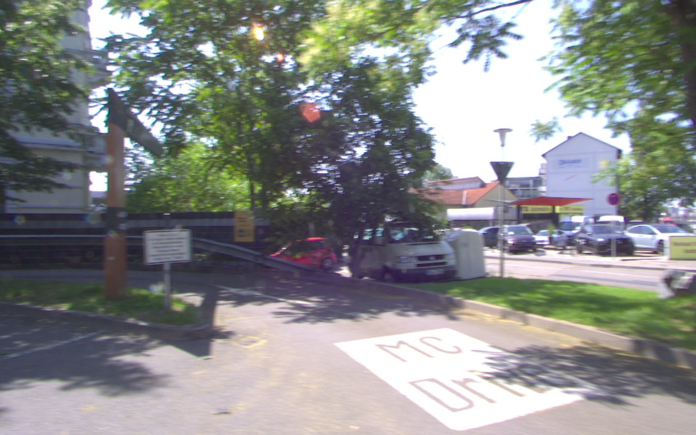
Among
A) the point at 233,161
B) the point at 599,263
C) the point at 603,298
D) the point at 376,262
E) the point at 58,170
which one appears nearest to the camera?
the point at 603,298

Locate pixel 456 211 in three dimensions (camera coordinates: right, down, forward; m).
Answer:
(13.07, -0.70, 51.41)

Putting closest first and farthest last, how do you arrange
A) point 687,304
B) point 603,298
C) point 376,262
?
point 687,304
point 603,298
point 376,262

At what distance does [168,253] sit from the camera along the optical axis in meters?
6.41

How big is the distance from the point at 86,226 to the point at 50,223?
0.86 metres

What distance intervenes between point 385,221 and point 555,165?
65302mm

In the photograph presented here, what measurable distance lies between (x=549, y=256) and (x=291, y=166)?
18.9 metres

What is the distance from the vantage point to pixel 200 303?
7.79 m

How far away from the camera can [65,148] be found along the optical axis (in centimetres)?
1730

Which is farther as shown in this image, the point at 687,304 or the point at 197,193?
the point at 197,193

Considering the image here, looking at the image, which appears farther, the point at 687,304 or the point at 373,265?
the point at 373,265

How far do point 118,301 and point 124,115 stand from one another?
284 centimetres

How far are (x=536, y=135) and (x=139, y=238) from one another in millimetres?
11478

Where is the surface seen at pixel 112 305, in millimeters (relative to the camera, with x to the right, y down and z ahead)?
(-3415, 1242, 6521)

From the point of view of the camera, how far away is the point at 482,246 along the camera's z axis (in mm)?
13713

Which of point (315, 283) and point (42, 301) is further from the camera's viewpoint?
point (315, 283)

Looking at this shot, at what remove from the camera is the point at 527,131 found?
10976 mm

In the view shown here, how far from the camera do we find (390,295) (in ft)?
27.3

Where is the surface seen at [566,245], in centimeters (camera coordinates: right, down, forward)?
(1686, 211, 3242)

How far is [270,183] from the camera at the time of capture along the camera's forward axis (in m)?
11.1

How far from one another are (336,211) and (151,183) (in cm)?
999

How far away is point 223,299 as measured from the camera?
812 cm

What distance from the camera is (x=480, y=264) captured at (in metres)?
13.6
